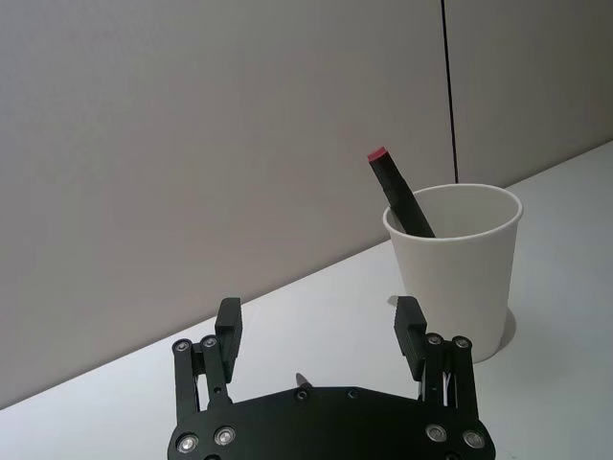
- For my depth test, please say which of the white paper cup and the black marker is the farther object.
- It's the black marker.
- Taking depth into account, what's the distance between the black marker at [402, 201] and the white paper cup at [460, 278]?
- ~6.8 centimeters
